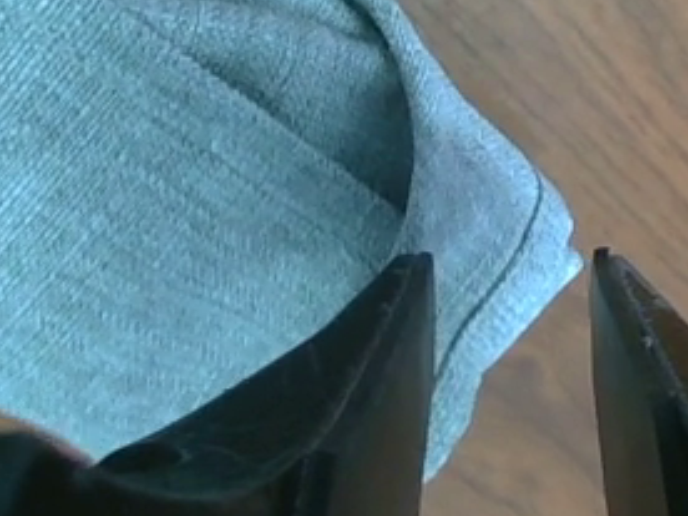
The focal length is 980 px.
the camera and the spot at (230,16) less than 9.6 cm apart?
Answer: no
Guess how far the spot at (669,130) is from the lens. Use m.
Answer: 0.196 m.
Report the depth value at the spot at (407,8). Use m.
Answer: Depth: 0.169 m.
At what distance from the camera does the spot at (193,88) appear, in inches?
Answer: Estimated at 5.4 in.
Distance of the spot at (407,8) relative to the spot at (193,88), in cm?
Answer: Straight line: 5.0 cm.
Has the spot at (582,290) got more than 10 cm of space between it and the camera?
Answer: yes
